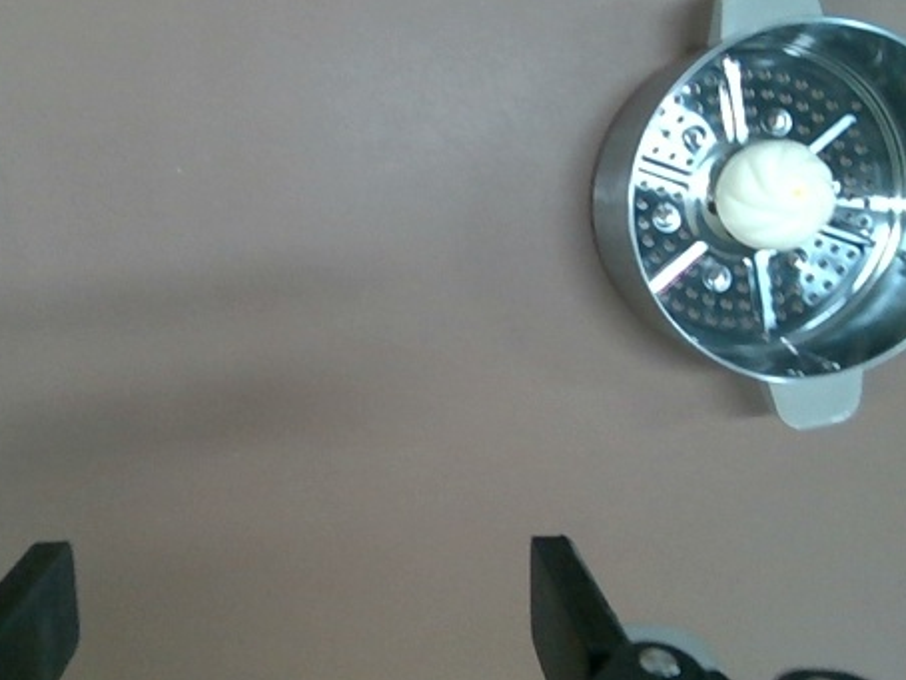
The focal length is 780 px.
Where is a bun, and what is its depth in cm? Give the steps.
Position in the image: (773, 192)
Opposite edges: (732, 235), (814, 154)
Size in pixels = √((814 - 732)² + (235 - 154)²) = 115 px
True size ≈ 7.6 cm
Distance from the camera = focal length · true size / size in pixels = 780 · 7.6 / 115 = 51.5 cm
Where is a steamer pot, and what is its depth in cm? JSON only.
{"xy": [861, 300], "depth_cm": 56.8}
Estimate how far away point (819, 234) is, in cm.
56.9
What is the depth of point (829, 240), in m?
0.569
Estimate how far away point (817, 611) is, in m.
0.614
